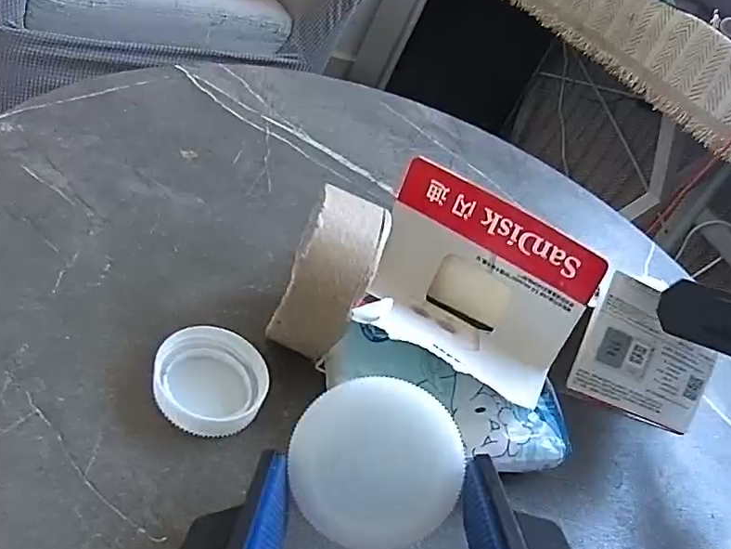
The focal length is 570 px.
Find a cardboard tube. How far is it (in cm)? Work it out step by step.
Pixel: (345, 234)
Opposite edges: (294, 350), (363, 200)
Size in pixels = sqrt((363 - 294)^2 + (350 - 200)^2) = 165 px
Actual size ≈ 4.6 cm
Depth = focal length * actual size / size in pixels = 570 * 4.6 / 165 = 15.9 cm
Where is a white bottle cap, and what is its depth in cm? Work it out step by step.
Pixel: (211, 381)
Opposite edges: (153, 381), (269, 381)
Size in pixels = 269 - 153 = 116 px
Actual size ≈ 3.2 cm
Depth = focal length * actual size / size in pixels = 570 * 3.2 / 116 = 15.7 cm
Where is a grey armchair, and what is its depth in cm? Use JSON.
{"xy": [32, 37], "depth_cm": 70.7}
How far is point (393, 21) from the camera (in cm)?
141.9
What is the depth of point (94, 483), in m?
0.121
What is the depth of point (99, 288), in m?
0.160
